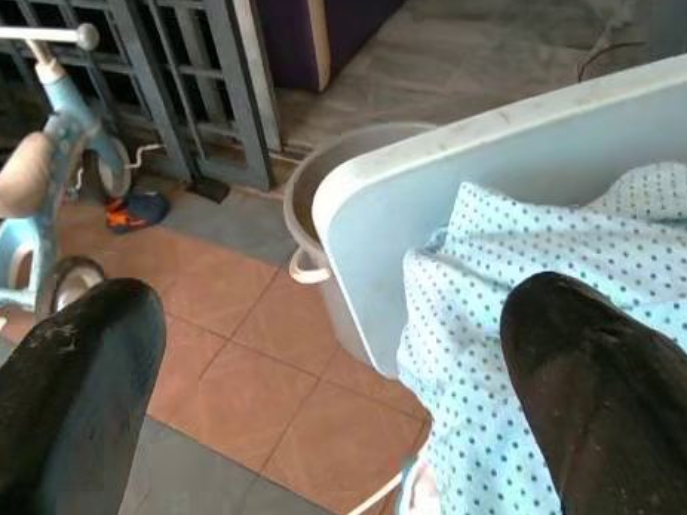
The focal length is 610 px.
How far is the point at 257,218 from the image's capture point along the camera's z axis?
1.203m

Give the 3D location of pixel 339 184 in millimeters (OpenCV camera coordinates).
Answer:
(-3, -44, 365)

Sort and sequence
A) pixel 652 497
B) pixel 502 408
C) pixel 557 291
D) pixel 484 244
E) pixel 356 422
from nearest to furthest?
1. pixel 652 497
2. pixel 557 291
3. pixel 502 408
4. pixel 484 244
5. pixel 356 422

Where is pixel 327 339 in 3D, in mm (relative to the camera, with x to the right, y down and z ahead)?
(-28, 139, 1013)

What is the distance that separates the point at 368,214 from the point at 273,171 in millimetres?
915

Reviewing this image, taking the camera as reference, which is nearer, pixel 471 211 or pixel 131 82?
pixel 471 211

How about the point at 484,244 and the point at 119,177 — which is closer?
the point at 484,244

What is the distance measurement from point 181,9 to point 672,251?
987mm

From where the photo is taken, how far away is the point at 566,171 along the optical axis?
38.3cm

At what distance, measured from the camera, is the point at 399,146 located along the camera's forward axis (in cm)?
37.2

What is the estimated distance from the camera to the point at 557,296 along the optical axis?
0.296 ft

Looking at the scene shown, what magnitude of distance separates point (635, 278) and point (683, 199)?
3.84 inches

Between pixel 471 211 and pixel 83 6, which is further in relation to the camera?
pixel 83 6

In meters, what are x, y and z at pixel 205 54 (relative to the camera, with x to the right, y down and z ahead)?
(-0.254, -0.375, 1.097)

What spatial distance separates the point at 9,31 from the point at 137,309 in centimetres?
117.4

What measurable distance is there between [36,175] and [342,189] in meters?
0.863

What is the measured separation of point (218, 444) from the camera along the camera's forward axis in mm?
908

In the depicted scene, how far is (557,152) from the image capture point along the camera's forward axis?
1.230 feet

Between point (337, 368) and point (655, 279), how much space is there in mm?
749

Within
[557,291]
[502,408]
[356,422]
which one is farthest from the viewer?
[356,422]

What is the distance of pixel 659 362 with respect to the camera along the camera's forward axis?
0.070m

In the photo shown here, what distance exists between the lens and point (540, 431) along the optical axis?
0.092 m

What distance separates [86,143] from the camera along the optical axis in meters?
1.148
